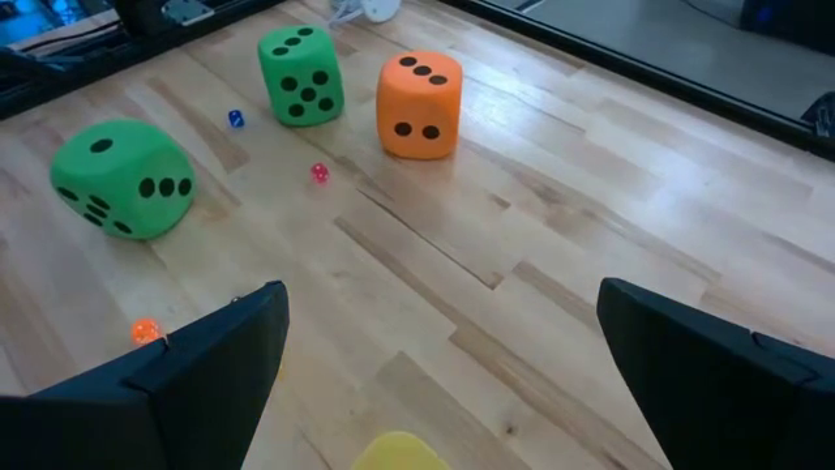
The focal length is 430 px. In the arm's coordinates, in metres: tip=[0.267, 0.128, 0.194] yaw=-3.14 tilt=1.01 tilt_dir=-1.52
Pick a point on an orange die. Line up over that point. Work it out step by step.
Orange die: pixel (422, 76)
Spot straight below the gripper: (455, 454)
Offset right in the image ≈ -0.017 m
Offset up in the image ≈ 0.310 m
Image right, in the arm's axes = (cos(yaw), sin(yaw)) = (cos(-3.14), sin(-3.14)) = (-1.000, -0.002)
Image up, in the arm's axes = (-sin(yaw), cos(yaw)) = (0.002, -1.000)
Move = offset right * image right + offset up * image up = -0.017 * (-1.000, -0.002) + 0.310 * (0.002, -1.000) = (0.018, -0.310) m
New position = tip + move = (0.267, 0.128) + (0.018, -0.310) = (0.285, -0.182) m
Distance to move = sqrt(0.018^2 + (-0.310)^2) = 0.311 m
Already lined up (within 0.02 m)? 0.311 >= 0.02, so no
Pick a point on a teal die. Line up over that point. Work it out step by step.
Teal die: pixel (296, 52)
Spot straight below the gripper: (455, 454)
Offset right in the image ≈ -0.143 m
Offset up in the image ≈ 0.355 m
Image right, in the arm's axes = (cos(yaw), sin(yaw)) = (cos(-3.14), sin(-3.14)) = (-1.000, -0.002)
Image up, in the arm's axes = (-sin(yaw), cos(yaw)) = (0.002, -1.000)
Move = offset right * image right + offset up * image up = -0.143 * (-1.000, -0.002) + 0.355 * (0.002, -1.000) = (0.144, -0.355) m
New position = tip + move = (0.267, 0.128) + (0.144, -0.355) = (0.411, -0.227) m
Distance to move = sqrt(0.144^2 + (-0.355)^2) = 0.383 m
Already lined up (within 0.02 m)? 0.383 >= 0.02, so no
